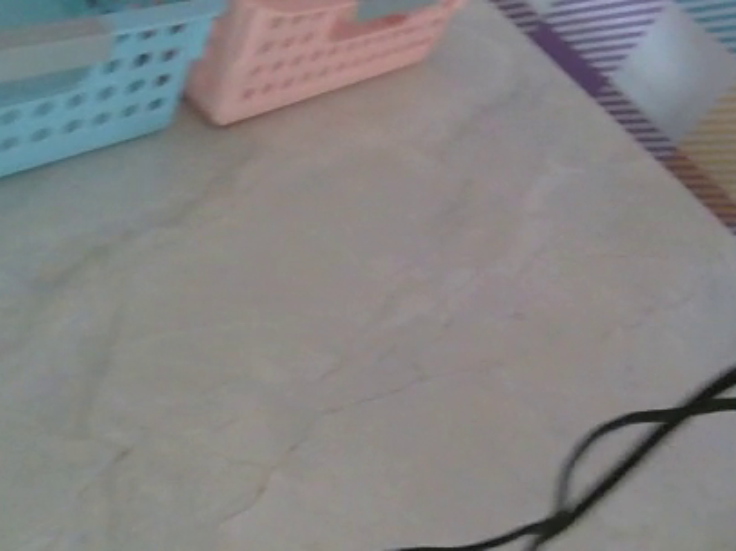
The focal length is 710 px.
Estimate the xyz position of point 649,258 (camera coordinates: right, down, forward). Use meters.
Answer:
(0.199, -0.013, 0.490)

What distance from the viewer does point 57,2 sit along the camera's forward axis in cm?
40.8

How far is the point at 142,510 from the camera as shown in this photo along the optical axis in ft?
0.868

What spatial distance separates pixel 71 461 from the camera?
267 mm

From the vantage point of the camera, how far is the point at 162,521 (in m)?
0.264

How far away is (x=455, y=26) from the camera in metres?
0.577

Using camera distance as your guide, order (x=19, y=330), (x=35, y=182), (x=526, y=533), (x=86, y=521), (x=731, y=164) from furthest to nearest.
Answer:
(x=731, y=164)
(x=35, y=182)
(x=526, y=533)
(x=19, y=330)
(x=86, y=521)

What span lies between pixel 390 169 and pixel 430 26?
0.364 feet

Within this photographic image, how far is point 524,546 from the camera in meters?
0.311

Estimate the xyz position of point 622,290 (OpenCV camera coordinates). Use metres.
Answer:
(0.167, 0.010, 0.454)

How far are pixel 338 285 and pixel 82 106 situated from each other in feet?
0.457

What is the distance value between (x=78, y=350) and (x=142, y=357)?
24 mm

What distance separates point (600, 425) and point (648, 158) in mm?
287

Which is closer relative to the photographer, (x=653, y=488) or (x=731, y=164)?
(x=653, y=488)

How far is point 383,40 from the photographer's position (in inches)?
17.64

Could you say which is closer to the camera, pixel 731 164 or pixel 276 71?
pixel 276 71

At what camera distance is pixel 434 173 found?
1.489ft
